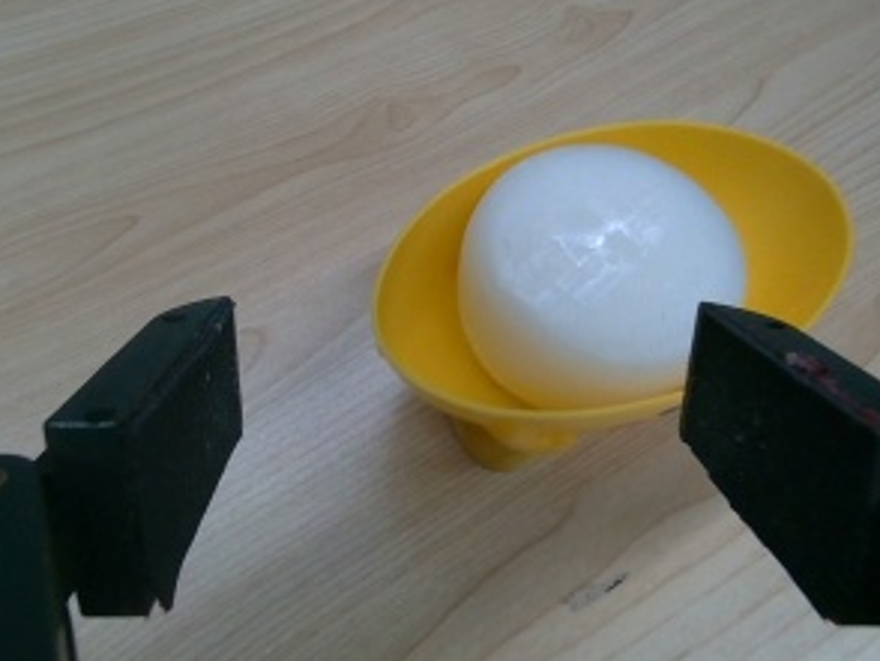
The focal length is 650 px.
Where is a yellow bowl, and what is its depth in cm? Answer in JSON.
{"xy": [779, 198], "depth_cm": 17.4}
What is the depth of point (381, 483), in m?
0.181
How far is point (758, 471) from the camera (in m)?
0.083
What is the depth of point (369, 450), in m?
0.185
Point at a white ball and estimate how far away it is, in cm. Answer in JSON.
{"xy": [603, 246], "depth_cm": 14.3}
